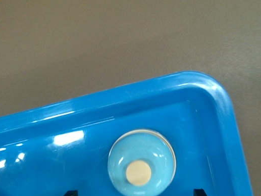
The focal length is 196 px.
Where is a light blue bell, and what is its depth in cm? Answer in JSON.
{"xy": [140, 170], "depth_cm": 15.2}
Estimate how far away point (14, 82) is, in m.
0.20
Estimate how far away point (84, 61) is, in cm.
19.6
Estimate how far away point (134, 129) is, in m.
0.19
